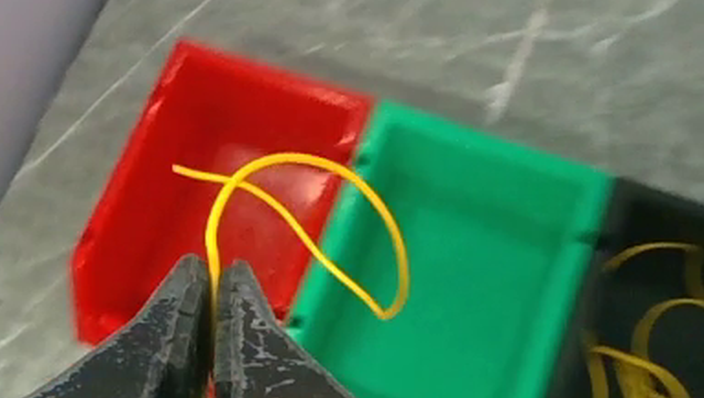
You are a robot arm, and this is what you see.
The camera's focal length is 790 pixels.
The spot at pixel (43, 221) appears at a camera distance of 50.0 centimetres.
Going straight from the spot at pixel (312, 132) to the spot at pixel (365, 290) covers 9.6 centimetres.
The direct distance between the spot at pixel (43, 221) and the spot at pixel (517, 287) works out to 29.9 centimetres.
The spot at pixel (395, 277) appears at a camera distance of 47.0 centimetres.
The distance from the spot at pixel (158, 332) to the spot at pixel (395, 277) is 37.5 centimetres.
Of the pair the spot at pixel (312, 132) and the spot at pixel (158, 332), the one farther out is the spot at pixel (312, 132).
